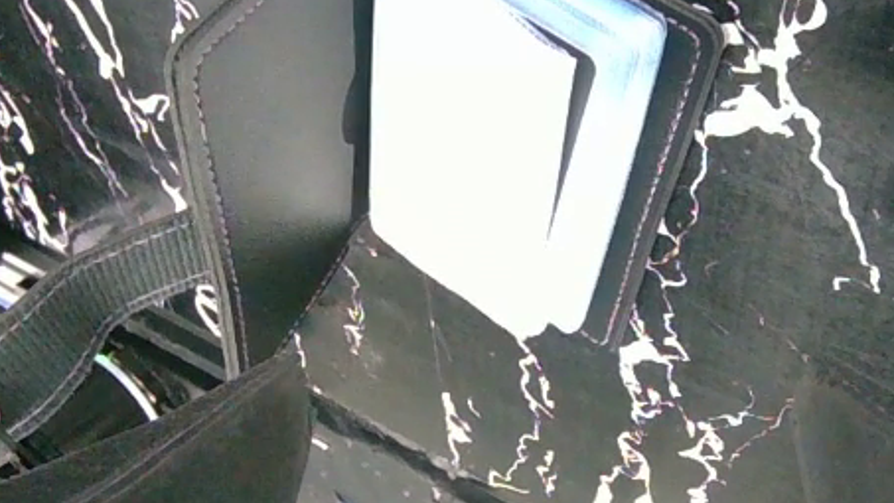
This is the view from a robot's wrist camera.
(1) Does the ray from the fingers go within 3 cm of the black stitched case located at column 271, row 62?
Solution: no
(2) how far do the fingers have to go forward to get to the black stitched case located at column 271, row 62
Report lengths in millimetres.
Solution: It's 48 mm.
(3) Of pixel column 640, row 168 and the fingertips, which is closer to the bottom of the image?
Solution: The fingertips are nearer the bottom of the image than pixel column 640, row 168.
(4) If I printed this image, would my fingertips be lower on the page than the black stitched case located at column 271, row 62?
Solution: Yes.
